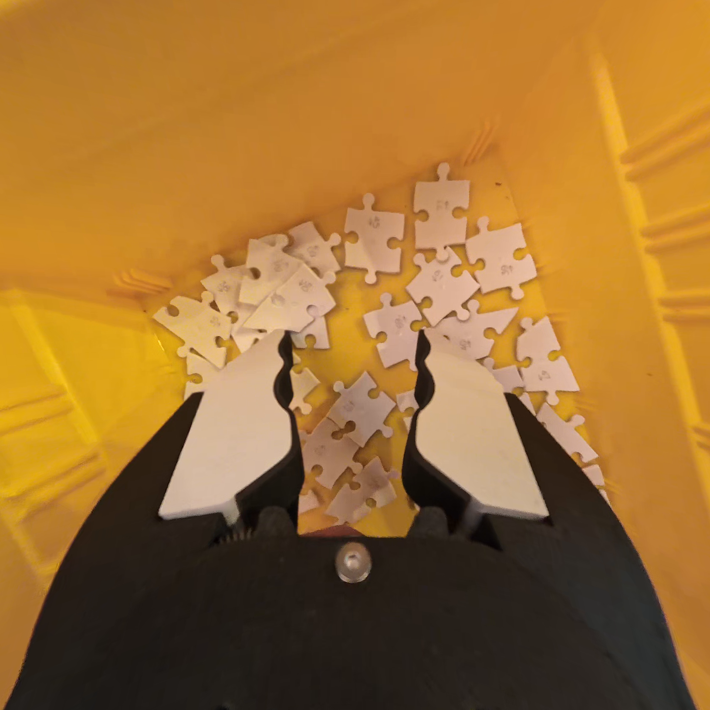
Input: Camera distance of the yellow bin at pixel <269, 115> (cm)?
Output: 7.6
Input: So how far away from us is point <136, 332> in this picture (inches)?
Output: 5.3
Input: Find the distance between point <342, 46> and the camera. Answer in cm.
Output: 6.6
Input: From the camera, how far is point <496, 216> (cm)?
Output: 14.0
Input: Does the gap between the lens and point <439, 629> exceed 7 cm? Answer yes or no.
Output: No
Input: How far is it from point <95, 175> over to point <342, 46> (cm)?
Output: 6.6
